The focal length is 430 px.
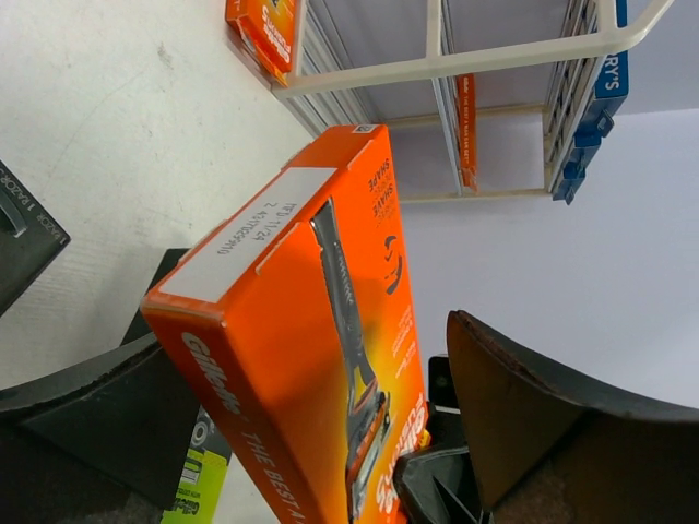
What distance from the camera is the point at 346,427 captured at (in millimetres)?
143

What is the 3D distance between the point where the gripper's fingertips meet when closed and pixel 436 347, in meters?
0.78

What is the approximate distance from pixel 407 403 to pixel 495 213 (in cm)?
76.4

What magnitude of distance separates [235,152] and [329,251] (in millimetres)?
353

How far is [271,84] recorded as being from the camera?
0.50 m

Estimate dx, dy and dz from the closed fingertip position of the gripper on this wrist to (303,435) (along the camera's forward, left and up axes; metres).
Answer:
(-0.034, 0.007, -0.028)

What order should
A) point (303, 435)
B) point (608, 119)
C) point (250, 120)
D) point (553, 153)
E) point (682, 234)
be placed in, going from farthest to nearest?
point (682, 234)
point (553, 153)
point (608, 119)
point (250, 120)
point (303, 435)

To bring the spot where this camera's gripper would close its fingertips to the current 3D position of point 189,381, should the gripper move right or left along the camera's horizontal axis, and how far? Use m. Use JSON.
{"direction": "left", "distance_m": 0.032}

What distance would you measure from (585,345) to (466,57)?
615 millimetres

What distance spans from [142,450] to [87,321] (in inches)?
8.41

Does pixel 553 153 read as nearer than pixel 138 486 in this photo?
No

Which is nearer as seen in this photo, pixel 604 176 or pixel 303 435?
pixel 303 435

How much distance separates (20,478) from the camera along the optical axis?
0.06m

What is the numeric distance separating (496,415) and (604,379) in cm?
83.9

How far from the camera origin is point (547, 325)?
83.4cm

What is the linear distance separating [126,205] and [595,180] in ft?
2.82

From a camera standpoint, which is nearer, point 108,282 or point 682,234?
point 108,282

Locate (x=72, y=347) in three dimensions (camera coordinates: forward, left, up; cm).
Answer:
(26.3, 17.0, -5.0)

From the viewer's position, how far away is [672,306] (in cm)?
77.5

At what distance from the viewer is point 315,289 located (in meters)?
0.11

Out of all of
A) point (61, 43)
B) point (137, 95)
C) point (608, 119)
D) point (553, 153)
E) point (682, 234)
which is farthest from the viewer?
point (682, 234)

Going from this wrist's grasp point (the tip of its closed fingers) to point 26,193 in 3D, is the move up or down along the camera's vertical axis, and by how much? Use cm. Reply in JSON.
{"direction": "up", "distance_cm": 4.9}

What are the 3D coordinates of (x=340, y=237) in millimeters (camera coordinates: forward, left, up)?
(122, 2, 8)

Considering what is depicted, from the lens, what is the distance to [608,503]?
0.06 metres

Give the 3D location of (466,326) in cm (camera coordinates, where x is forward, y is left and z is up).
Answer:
(12.6, -3.5, -1.8)

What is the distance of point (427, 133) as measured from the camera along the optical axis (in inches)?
36.83

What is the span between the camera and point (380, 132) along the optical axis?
13.9 centimetres
